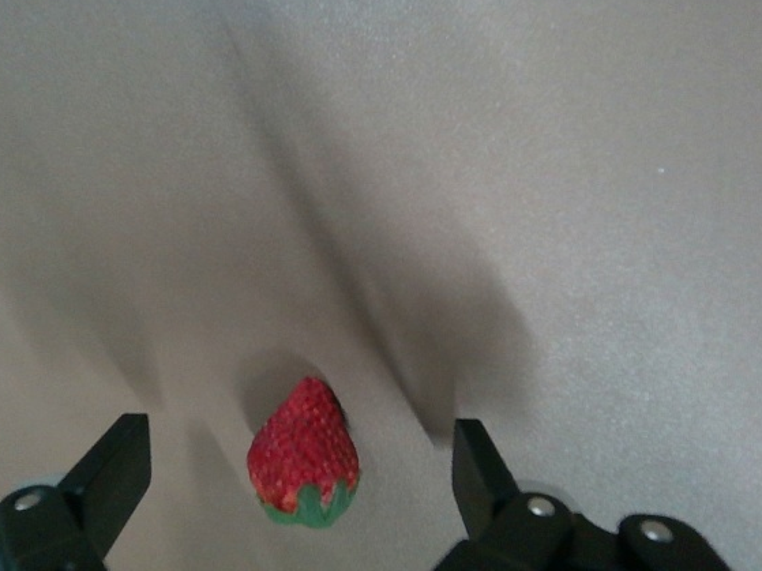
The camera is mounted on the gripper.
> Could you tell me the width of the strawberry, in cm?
3
